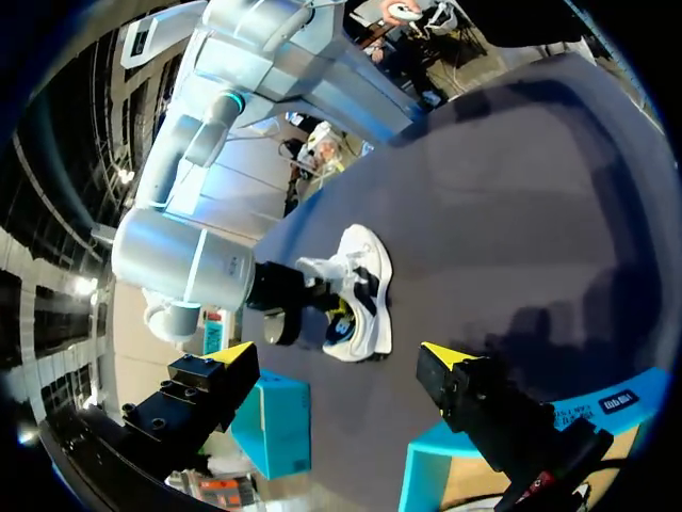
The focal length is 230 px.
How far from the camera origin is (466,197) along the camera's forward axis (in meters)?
0.350

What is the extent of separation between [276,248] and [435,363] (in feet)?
3.028

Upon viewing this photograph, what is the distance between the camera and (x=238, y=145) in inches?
96.01

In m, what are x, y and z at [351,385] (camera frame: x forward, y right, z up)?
(0.448, 0.027, -0.277)

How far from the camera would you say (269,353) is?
78.9 centimetres

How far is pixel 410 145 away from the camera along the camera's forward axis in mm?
484

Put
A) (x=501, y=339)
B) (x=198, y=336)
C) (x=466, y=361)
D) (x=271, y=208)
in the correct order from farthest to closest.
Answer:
1. (x=271, y=208)
2. (x=198, y=336)
3. (x=501, y=339)
4. (x=466, y=361)

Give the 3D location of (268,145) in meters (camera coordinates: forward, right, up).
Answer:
(2.742, -0.991, 1.613)

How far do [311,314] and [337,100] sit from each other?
743 mm

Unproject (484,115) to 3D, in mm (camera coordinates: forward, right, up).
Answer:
(330, 309, 310)

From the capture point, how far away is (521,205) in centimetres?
26.5

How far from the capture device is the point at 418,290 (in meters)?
0.391

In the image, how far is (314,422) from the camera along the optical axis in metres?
0.501

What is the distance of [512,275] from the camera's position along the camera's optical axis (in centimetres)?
26.3

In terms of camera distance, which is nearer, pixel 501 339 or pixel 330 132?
pixel 501 339

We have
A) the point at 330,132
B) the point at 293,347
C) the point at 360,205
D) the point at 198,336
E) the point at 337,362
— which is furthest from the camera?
the point at 330,132

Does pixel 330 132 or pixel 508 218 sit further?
pixel 330 132

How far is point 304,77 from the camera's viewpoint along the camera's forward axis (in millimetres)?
504

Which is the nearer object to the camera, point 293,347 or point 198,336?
point 293,347

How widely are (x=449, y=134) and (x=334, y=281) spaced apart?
1.320ft

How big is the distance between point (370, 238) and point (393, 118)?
64.8 centimetres

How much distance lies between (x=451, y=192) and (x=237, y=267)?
385 mm

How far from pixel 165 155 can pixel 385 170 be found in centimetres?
60.0
